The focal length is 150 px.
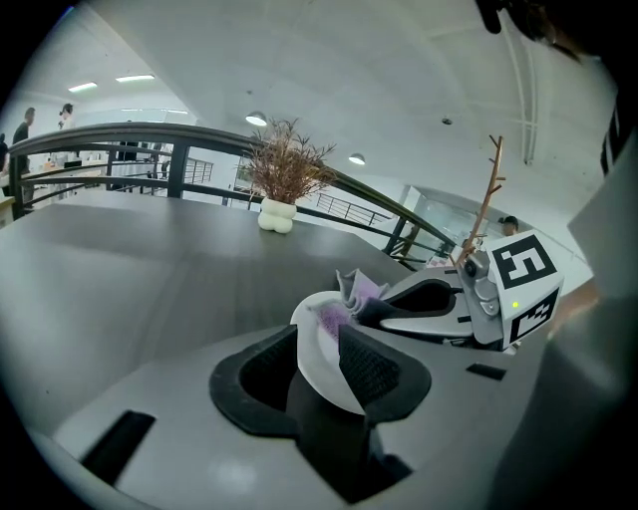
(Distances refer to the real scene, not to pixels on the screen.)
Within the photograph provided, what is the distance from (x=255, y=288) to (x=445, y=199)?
5.843 meters

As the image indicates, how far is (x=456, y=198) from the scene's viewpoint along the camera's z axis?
3.248m

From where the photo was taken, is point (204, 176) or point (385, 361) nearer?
point (385, 361)

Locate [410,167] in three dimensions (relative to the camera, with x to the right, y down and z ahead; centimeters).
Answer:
(282.1, -260.1, 390.9)

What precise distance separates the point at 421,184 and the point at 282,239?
5036 millimetres

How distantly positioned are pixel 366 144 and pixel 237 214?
6213mm

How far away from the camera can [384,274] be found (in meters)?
0.384

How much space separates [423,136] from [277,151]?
5.263m

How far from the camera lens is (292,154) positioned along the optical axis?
29.8 cm

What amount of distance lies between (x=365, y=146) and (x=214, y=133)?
20.240ft

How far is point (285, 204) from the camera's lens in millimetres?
366

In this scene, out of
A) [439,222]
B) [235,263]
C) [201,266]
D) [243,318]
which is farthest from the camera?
[439,222]

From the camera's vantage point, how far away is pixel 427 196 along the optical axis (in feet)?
15.680

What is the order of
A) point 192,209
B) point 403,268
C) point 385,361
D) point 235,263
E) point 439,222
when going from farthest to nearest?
point 439,222
point 403,268
point 192,209
point 235,263
point 385,361

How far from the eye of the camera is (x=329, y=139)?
16.513ft

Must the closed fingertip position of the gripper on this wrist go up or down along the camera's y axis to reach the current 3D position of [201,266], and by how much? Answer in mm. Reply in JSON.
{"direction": "up", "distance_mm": 32}

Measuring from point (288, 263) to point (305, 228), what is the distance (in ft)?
0.978

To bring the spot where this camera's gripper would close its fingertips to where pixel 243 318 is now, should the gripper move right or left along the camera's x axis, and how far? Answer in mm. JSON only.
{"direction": "left", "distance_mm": 85}

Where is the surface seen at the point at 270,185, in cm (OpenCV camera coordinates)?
(-11.4, -15.4, 32.8)

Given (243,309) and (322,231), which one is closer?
(243,309)

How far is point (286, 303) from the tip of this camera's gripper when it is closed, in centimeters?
8.5

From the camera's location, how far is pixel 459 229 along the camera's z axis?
4.127 meters

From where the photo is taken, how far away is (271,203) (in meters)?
0.353

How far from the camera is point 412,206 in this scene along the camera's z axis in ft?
16.359

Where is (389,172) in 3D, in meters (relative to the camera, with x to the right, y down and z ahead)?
(2.417, -2.722, 4.590)

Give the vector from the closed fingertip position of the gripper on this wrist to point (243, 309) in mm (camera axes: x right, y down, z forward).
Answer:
(-89, 9, 36)

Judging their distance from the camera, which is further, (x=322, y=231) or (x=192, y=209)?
(x=322, y=231)
